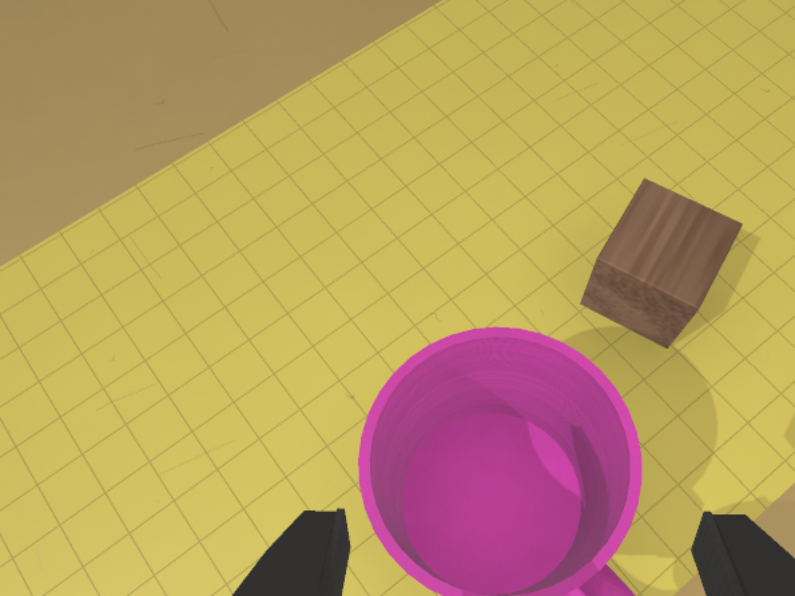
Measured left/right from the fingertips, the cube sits 60 mm to the right.
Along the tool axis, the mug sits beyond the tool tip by 94 mm.
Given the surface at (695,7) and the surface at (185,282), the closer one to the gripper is the surface at (185,282).
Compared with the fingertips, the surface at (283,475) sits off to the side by 81 mm to the left.
